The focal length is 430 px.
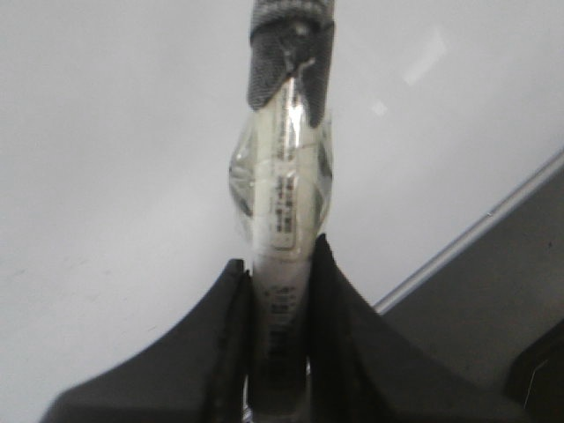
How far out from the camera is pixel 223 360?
2.89 inches

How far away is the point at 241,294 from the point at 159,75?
0.176m

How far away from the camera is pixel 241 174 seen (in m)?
0.114

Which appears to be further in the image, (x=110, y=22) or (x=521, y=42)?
(x=521, y=42)

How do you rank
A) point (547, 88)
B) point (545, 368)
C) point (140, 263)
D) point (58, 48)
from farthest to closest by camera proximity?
point (545, 368) → point (547, 88) → point (140, 263) → point (58, 48)

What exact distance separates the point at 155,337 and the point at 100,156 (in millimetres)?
168

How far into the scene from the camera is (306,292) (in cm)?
11.3

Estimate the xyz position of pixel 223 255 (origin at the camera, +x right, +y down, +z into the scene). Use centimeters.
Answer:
(-4.5, 4.8, 32.8)

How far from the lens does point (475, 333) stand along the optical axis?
99.4 centimetres

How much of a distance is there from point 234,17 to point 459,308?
3.170 feet

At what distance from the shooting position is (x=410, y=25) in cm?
27.6

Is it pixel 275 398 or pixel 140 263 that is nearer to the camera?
pixel 275 398

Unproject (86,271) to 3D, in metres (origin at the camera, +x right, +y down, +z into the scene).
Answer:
(-0.134, 0.055, 0.298)

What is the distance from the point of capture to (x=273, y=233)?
10.6 centimetres

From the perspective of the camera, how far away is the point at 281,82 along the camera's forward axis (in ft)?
0.328

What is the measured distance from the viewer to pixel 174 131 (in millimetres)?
265

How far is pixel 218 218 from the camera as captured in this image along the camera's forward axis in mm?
309

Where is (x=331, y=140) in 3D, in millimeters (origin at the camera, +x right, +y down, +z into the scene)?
(34, -36, 303)

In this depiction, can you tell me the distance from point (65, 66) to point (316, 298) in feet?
0.632

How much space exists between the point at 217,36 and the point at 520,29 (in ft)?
0.691

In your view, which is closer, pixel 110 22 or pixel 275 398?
pixel 275 398

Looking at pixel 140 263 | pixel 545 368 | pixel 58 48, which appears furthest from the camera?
pixel 545 368

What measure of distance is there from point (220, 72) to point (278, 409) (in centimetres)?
19.3
